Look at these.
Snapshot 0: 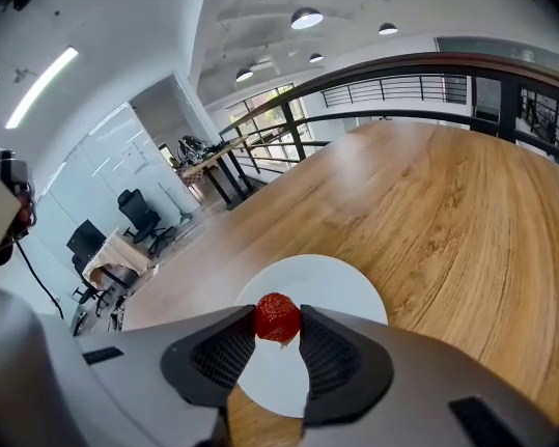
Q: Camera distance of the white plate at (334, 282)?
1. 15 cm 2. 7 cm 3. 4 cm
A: 1.
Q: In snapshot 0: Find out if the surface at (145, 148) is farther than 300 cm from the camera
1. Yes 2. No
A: 2.
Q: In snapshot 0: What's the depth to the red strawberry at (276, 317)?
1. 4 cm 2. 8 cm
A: 2.
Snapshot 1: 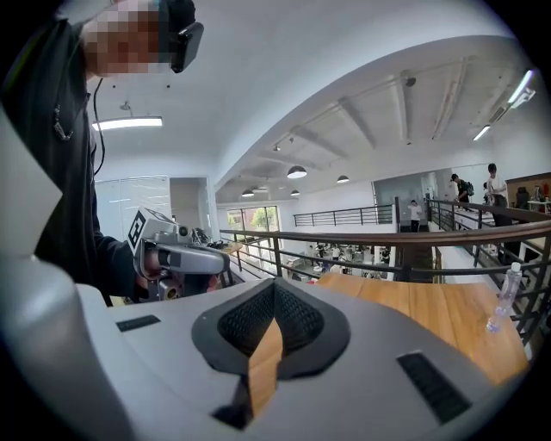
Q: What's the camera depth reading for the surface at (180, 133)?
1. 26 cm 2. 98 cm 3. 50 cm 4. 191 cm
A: 4.
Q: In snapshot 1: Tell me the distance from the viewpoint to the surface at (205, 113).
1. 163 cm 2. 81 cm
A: 1.
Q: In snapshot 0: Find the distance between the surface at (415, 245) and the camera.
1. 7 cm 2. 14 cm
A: 2.
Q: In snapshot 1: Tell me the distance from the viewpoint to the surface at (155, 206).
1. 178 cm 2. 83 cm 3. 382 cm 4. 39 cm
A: 1.
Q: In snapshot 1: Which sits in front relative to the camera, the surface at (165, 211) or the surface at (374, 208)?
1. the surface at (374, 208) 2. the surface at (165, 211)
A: 2.
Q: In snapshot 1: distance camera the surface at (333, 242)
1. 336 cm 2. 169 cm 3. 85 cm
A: 3.
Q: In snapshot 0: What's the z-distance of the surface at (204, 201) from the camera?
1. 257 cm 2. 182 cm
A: 1.
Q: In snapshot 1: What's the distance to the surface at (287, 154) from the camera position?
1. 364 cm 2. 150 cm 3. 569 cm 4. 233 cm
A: 1.
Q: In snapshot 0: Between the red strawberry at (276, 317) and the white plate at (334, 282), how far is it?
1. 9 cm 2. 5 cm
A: 1.
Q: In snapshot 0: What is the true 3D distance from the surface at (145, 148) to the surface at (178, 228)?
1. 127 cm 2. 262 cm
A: 1.
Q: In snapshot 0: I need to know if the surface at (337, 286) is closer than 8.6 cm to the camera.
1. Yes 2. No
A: 2.
